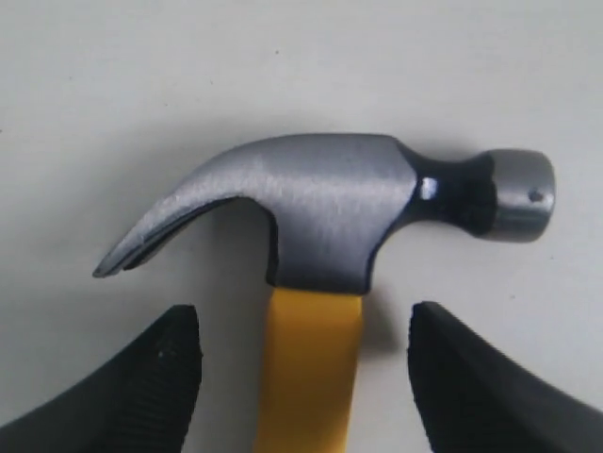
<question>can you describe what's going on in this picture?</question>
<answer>a claw hammer with a grey metal head and a yellow-orange handle is lying on a plain, light grey surface. two dark gripper fingers reach in from the bottom corners, one on each side of the handle.</answer>
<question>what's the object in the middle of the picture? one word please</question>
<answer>hammer</answer>
<question>The hammer near (330, 204) — how much sideways and how much up or down to line up, in cm? A rough figure will do. Write numbers in words.</question>
<answer>right: zero centimetres, up: four centimetres</answer>
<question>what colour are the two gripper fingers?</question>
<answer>the gripper fingers are black.</answer>
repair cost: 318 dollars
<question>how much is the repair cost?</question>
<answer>the repair cost is 318 dollars.</answer>
